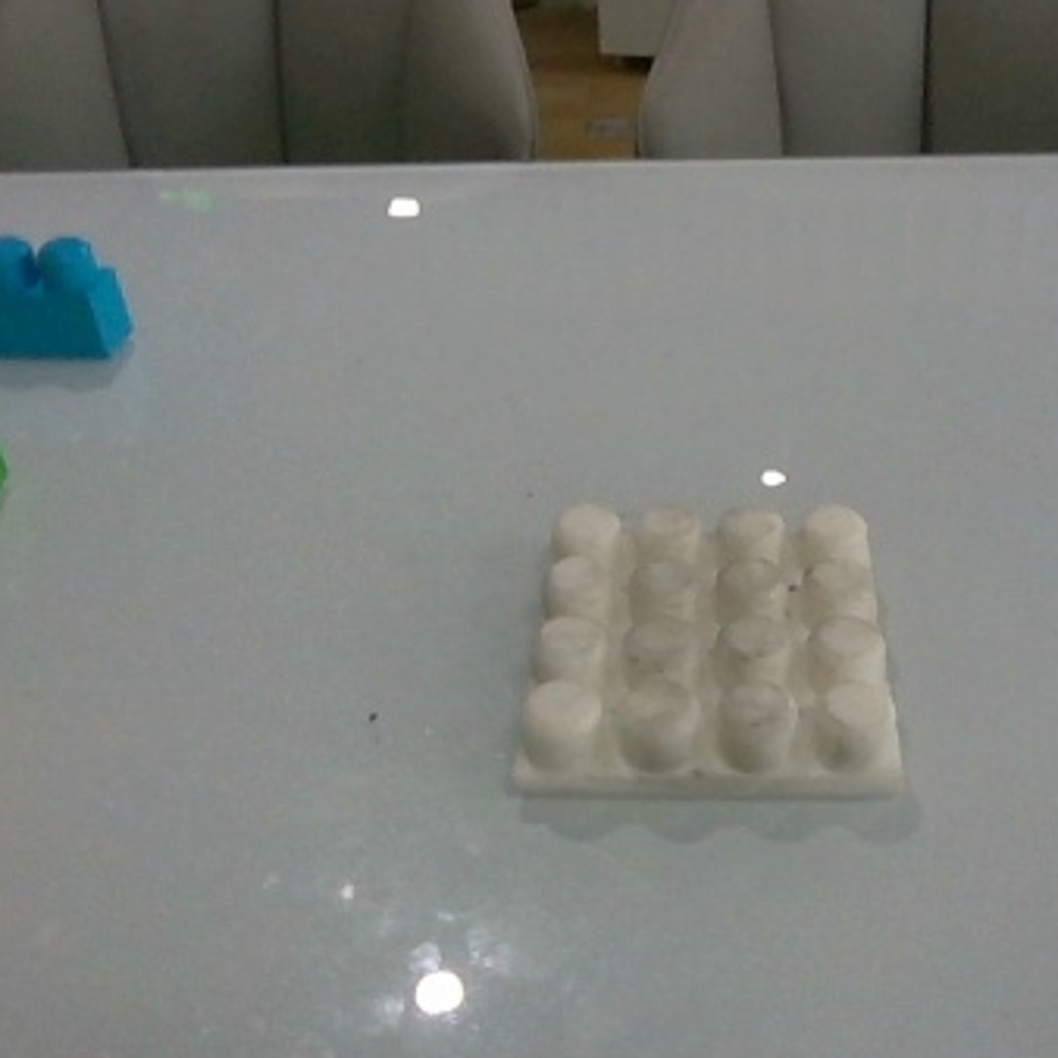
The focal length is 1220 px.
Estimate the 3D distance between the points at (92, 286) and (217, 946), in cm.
37.0
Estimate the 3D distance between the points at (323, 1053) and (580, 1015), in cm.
6.9
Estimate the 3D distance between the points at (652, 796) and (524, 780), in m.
0.043
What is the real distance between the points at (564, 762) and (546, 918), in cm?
5.2
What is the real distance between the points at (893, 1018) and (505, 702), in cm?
16.5
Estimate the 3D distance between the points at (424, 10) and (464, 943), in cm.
80.6
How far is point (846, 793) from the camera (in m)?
0.398
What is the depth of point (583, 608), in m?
0.441
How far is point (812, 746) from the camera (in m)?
0.398
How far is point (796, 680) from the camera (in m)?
0.418
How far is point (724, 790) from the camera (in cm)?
39.6
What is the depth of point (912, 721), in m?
0.419
